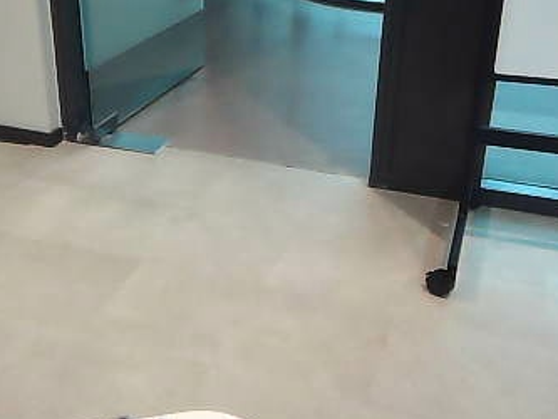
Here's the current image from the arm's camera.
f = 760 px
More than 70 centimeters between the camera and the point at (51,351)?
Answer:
yes
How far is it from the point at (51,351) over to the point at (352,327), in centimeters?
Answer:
63.7 centimeters
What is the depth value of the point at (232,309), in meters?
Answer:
1.720 meters
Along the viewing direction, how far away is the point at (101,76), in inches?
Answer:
99.8 inches
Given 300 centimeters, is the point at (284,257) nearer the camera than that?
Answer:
yes
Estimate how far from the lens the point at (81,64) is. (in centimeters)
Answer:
241.6 centimeters
